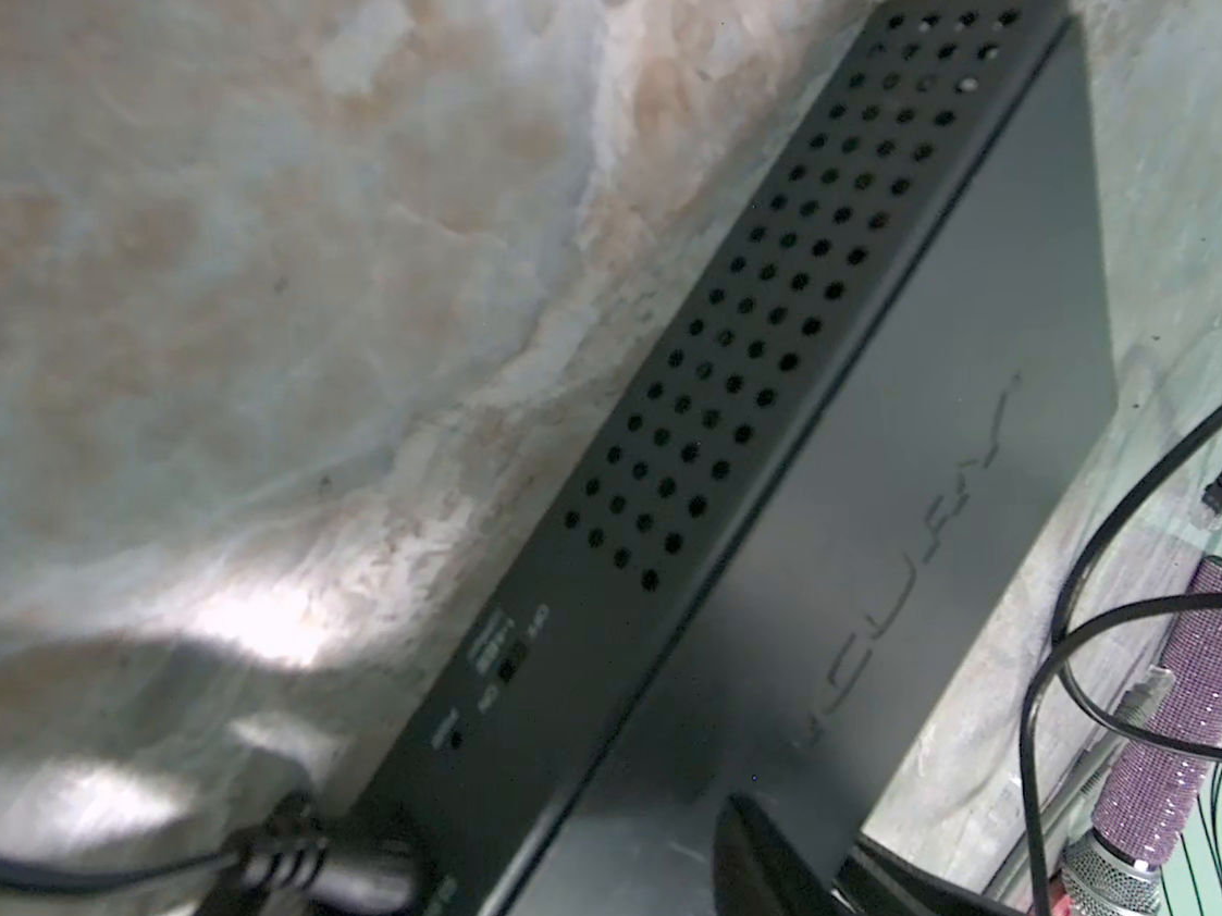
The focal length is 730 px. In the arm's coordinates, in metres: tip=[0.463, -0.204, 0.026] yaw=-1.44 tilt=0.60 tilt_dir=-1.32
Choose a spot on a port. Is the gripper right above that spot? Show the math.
Port: pixel (426, 874)
Spot straight below the gripper: (513, 834)
Gap right in the picture ≈ -0.012 m
Gap up in the picture ≈ 0.001 m
Picture right, in the arm's axes = (cos(yaw), sin(yaw)) = (cos(-1.44), sin(-1.44)) = (0.130, -0.991)
Picture up, in the arm's axes = (-sin(yaw), cos(yaw)) = (0.991, 0.130)
Move = gap right · picture right + gap up · picture up = -0.012 · (0.130, -0.991) + 0.001 · (0.991, 0.130) = (-0.001, 0.012) m
Goal = tip + move = (0.463, -0.204) + (-0.001, 0.012) = (0.462, -0.192) m
Length of the move = √((-0.001)² + 0.012²) = 0.012 m
Lined up (within 0.02 m)? 0.012 < 0.02, so yes
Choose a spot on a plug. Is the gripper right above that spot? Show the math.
Plug: pixel (335, 866)
Spot straight below the gripper: (513, 834)
Gap right in the picture ≈ -0.021 m
Gap up in the picture ≈ 0.007 m, ignoring height (the point only appears below the landing spot because of the viewpoint)
Picture right, in the arm's axes = (cos(yaw), sin(yaw)) = (cos(-1.44), sin(-1.44)) = (0.130, -0.991)
Picture up, in the arm's axes = (-sin(yaw), cos(yaw)) = (0.991, 0.130)
Move = gap right · picture right + gap up · picture up = -0.021 · (0.130, -0.991) + 0.007 · (0.991, 0.130) = (0.004, 0.022) m
Goal = tip + move = (0.463, -0.204) + (0.004, 0.022) = (0.467, -0.182) m
Length of the move = √(0.004² + 0.022²) = 0.022 m
Lined up (within 0.02 m)? 0.022 ≥ 0.02, so no
